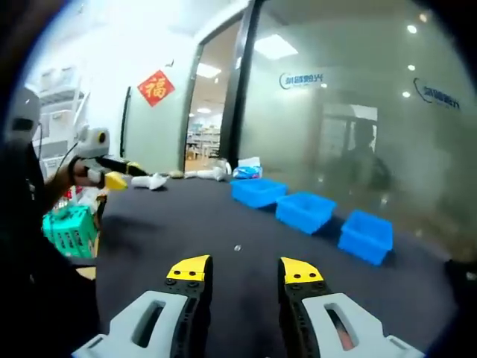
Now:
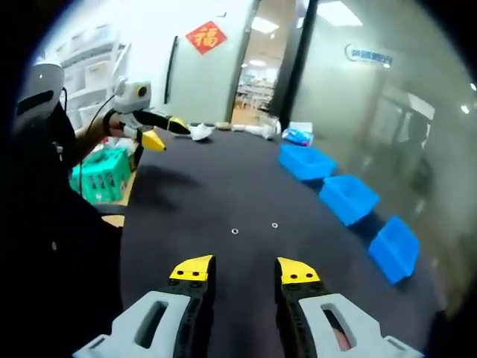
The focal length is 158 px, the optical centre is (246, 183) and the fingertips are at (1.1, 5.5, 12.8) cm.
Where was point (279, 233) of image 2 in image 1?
[244, 253]
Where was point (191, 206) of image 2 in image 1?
[156, 245]
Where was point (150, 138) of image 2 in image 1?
[112, 178]
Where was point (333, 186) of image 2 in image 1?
[287, 203]
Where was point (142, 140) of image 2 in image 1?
[105, 182]
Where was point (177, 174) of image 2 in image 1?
[140, 220]
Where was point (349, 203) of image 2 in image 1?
[307, 215]
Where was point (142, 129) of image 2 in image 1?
[105, 171]
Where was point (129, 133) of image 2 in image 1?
[93, 176]
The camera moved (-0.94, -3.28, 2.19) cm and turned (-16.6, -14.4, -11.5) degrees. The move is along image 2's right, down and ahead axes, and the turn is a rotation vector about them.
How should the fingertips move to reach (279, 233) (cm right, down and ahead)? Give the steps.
Match in image 1: (244, 253)
Lens distortion: too large to triangulate
Depth by eye ≈ 24.6 cm
Right of the camera ≈ 5.5 cm
Down from the camera ≈ 8.1 cm
Offset = (right, down, depth) − fingertips = (5.5, 8.1, 24.6) − (1.1, 5.5, 12.8) = (4.4, 2.6, 11.8) cm
Between the fingers? no
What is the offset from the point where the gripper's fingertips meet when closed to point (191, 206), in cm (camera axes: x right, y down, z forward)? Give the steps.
Match in image 1: (156, 245)
Lens distortion: too large to triangulate
Depth by eye ≈ 25.5 cm
Right of the camera ≈ -9.3 cm
Down from the camera ≈ 3.8 cm
Offset = (right, down, depth) − fingertips = (-9.3, 3.8, 25.5) − (1.1, 5.5, 12.8) = (-10.4, -1.7, 12.7) cm
Between the fingers? no
